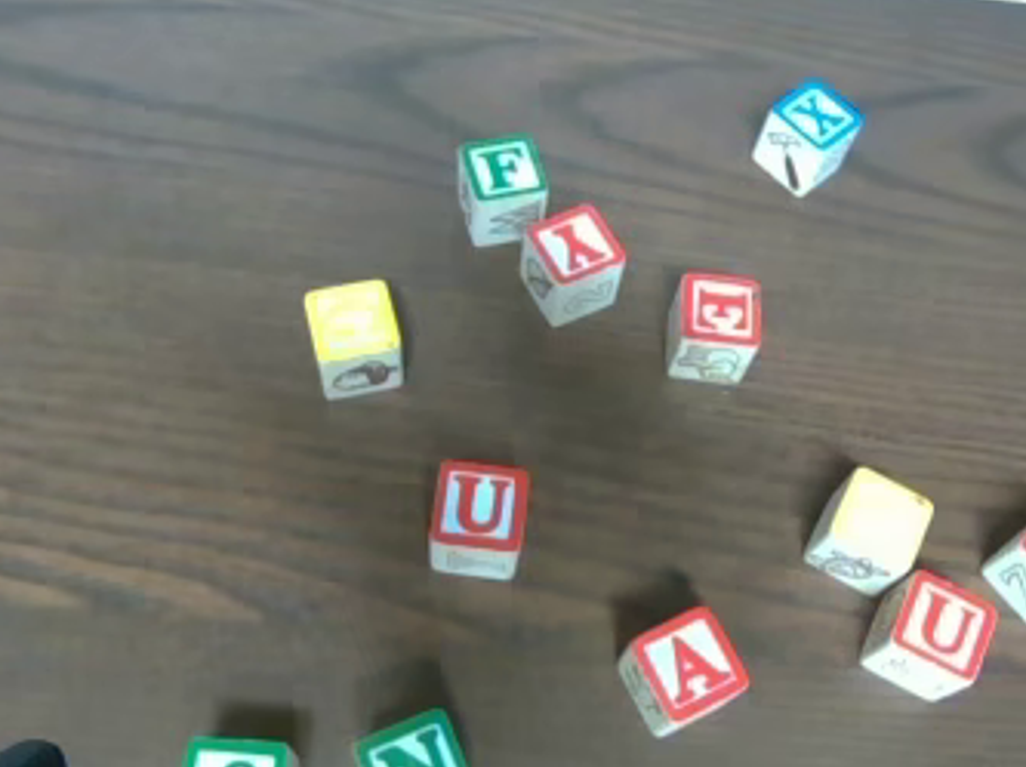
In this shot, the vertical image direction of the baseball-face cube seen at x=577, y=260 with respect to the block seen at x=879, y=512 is up.
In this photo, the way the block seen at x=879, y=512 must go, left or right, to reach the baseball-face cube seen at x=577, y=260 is left.
